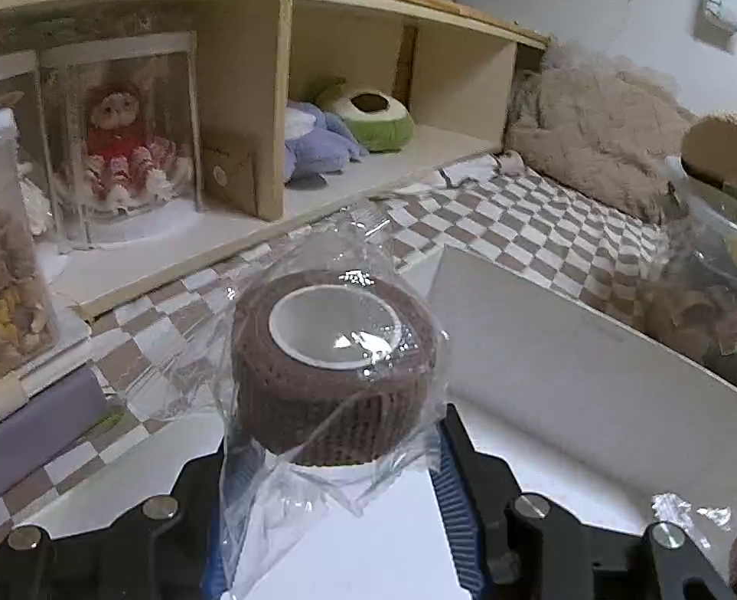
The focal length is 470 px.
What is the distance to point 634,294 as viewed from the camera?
588 millimetres

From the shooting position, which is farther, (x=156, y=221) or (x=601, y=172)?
(x=601, y=172)

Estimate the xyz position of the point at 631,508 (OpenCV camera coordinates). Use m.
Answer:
(0.201, 0.157, 0.292)

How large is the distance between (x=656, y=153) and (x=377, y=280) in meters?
0.987

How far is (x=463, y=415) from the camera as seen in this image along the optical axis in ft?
1.147

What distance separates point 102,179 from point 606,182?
89.7cm

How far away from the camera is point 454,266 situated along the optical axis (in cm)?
33.1

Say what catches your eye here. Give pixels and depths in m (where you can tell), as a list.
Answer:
- open white rectangular box (599, 363): 0.295 m
- clear plastic bag (335, 363)

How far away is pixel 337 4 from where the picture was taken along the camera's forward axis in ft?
1.581

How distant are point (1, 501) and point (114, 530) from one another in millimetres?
257

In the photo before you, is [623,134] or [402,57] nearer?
[623,134]

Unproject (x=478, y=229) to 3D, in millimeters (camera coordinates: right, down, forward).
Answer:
(158, -100, 655)

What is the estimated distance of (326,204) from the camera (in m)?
0.583

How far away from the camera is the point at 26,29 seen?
0.287 meters

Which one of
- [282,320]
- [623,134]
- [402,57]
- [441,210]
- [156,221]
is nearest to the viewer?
[282,320]

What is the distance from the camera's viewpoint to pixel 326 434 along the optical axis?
90mm

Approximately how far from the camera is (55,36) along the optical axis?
31.5 cm

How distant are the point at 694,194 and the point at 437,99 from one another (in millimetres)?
748
